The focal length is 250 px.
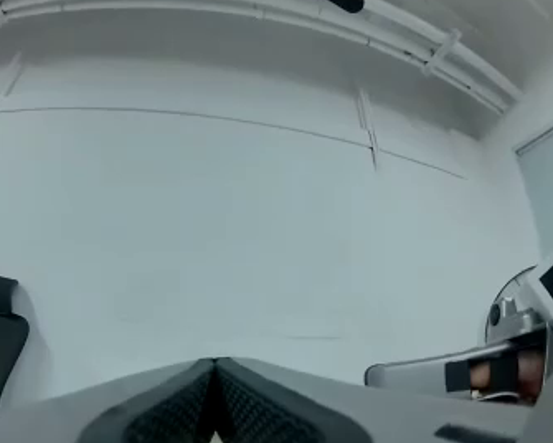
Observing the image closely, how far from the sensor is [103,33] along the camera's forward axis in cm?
135.0

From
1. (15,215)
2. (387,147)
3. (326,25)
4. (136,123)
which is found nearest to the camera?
(15,215)

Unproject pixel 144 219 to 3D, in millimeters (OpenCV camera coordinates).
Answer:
(-593, -17, 1020)

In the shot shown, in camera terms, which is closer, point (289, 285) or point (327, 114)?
point (289, 285)

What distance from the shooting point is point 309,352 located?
1063 millimetres

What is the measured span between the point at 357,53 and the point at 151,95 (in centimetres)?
177.7

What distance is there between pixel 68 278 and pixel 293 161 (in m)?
1.270

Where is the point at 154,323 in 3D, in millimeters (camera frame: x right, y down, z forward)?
(-489, 426, 891)

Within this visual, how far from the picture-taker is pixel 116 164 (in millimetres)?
1059

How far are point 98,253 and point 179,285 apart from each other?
398 millimetres

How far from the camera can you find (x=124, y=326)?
2.768 feet

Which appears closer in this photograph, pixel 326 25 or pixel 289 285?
pixel 289 285

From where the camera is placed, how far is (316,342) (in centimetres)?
108.8

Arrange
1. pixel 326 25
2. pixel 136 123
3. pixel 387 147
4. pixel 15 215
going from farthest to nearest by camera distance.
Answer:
pixel 387 147 > pixel 326 25 > pixel 136 123 > pixel 15 215

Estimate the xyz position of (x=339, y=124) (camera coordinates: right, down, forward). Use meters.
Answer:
(0.417, -0.616, 1.602)

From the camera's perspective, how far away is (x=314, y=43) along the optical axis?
190.1cm

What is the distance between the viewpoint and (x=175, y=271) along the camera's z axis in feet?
3.256

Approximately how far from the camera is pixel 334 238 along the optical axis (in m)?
1.294

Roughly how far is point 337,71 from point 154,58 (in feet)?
4.418

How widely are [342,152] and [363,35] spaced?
0.802 metres

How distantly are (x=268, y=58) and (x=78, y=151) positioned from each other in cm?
141.7

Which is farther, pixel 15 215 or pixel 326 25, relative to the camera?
pixel 326 25

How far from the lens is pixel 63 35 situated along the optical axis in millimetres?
1249
